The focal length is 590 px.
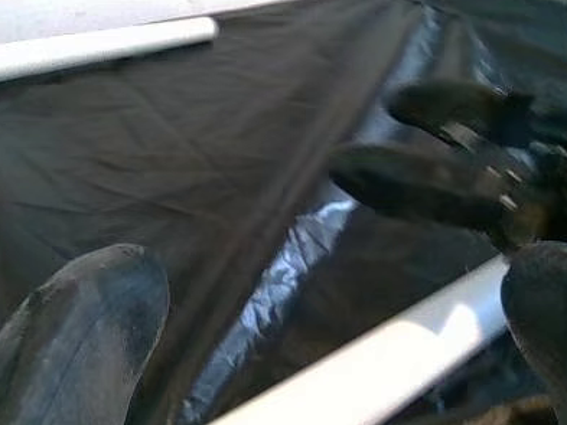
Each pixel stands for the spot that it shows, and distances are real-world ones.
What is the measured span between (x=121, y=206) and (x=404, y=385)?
0.699ft

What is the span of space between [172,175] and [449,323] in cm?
21.8

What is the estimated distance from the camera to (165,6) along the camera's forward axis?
2.492 feet

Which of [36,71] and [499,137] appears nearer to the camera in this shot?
[499,137]

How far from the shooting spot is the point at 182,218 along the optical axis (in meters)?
0.373

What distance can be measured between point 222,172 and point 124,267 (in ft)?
1.081

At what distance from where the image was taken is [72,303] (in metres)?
0.072

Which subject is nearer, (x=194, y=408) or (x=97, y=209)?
(x=194, y=408)

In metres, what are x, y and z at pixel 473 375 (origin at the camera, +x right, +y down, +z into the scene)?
(0.091, 0.078, 0.276)

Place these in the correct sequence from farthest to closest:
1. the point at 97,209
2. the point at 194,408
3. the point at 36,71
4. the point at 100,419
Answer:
the point at 36,71 → the point at 97,209 → the point at 194,408 → the point at 100,419

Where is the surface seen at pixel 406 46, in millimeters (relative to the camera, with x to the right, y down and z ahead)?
(123, -166, 587)

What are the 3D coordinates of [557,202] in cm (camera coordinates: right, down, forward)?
(9.1, -0.3, 19.3)

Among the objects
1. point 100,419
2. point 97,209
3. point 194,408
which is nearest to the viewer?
point 100,419

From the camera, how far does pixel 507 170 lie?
19.1 cm

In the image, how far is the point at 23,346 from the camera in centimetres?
6.5

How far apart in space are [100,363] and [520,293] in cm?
6.8

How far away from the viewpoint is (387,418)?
256 mm

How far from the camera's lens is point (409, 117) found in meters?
0.252

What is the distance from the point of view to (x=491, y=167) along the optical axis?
7.45 inches

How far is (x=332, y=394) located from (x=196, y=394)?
0.065 meters

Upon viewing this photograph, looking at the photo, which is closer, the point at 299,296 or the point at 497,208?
the point at 497,208

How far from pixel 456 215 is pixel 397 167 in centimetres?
2.5

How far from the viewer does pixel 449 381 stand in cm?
27.4
